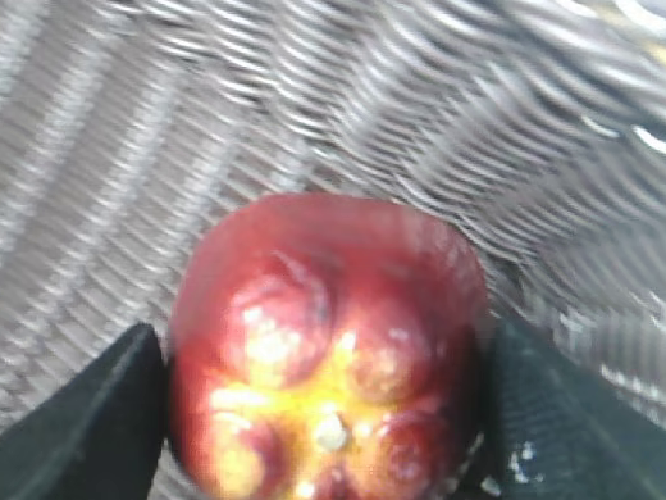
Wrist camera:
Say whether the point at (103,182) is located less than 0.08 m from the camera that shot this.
No

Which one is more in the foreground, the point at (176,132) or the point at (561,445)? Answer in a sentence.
The point at (561,445) is the nearer one.

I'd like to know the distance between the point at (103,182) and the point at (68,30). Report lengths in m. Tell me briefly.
Straight line: 0.046 m.

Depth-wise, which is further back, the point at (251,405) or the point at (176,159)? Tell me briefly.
Probably the point at (176,159).

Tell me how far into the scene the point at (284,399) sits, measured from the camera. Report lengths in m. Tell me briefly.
About 0.097 m from the camera.

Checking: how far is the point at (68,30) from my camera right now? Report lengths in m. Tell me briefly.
0.190 m.

